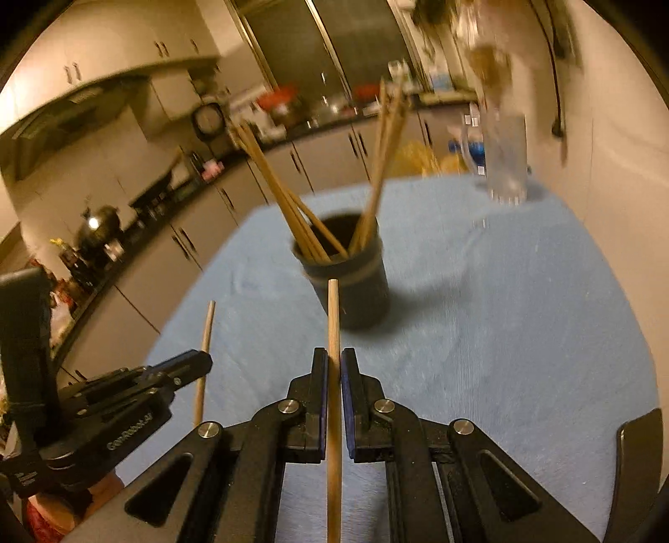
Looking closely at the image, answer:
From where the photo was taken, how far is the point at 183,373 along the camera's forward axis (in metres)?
0.151

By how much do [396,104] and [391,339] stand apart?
21.4 centimetres

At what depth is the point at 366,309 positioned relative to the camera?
0.250m

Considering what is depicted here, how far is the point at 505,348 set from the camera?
19.3 centimetres

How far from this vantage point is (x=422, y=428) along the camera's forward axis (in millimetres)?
70

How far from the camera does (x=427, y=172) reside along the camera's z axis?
630mm

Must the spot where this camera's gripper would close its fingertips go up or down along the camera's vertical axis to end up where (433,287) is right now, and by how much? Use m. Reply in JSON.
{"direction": "up", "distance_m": 0.037}

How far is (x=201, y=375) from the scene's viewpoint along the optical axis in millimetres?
168

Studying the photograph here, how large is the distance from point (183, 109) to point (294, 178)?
94.6 centimetres

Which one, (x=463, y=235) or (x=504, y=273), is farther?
(x=463, y=235)

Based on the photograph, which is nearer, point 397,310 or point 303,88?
point 397,310

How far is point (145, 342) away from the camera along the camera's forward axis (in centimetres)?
82.6

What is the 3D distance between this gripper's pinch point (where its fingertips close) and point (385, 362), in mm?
119

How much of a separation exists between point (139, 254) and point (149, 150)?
1.010m

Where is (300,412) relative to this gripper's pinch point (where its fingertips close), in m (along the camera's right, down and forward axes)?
(-0.011, 0.005, -0.050)

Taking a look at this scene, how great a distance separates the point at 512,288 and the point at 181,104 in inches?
75.25

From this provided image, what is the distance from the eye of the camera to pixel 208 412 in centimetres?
24.7

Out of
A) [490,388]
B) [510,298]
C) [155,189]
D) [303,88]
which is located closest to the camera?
[490,388]

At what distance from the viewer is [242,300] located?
0.375 metres

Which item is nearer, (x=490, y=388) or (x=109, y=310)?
(x=490, y=388)

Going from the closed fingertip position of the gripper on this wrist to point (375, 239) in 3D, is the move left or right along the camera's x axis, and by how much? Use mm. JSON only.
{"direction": "right", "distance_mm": 37}

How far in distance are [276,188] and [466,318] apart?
8.85 inches

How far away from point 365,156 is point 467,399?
140.8 cm

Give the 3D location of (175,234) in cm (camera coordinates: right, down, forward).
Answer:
(-70.4, -24.7, 100.5)

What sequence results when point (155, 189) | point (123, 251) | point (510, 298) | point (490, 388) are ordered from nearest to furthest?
point (490, 388), point (510, 298), point (123, 251), point (155, 189)

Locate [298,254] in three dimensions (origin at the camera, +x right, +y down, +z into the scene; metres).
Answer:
(-0.028, -0.030, 0.229)

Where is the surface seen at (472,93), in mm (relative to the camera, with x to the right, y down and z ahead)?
(761, -1039, 908)
